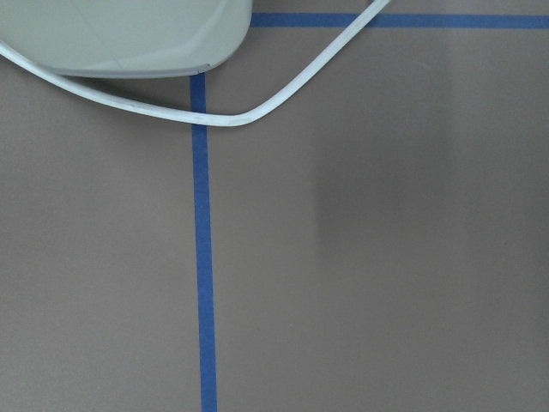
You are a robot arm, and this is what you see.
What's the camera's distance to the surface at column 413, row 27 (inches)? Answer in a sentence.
The range from the camera to the surface at column 413, row 27 is 11.0 in.
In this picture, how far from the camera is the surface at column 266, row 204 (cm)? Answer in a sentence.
The surface at column 266, row 204 has a depth from the camera of 26.5 cm.
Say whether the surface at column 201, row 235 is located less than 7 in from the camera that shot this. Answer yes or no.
no
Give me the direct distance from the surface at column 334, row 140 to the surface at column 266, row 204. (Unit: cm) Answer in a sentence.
From the surface at column 334, row 140 to the surface at column 266, row 204 it is 6.4 cm.
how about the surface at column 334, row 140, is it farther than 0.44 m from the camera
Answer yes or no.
no
